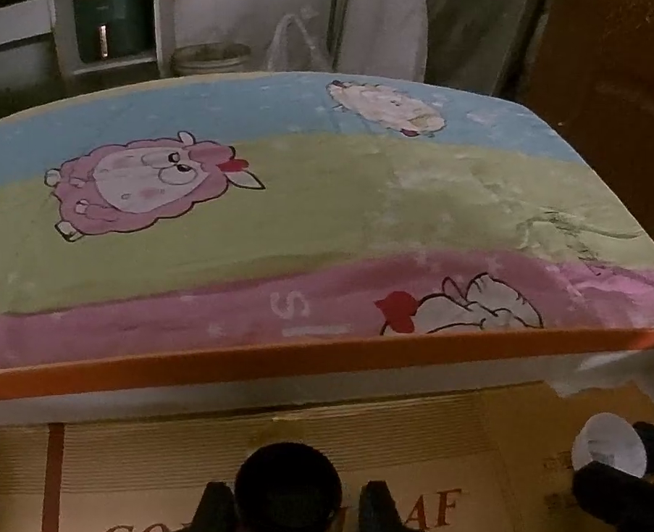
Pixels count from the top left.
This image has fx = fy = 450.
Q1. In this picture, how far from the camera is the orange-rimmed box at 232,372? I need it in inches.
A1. approximately 4.9 in

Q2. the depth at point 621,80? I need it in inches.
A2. approximately 23.2 in

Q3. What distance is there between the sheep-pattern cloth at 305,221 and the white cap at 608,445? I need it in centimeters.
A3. approximately 16.6 cm

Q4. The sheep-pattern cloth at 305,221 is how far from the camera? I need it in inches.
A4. approximately 8.6 in

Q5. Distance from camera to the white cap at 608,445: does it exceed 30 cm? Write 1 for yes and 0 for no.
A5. 0

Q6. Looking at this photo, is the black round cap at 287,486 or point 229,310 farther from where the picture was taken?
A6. point 229,310

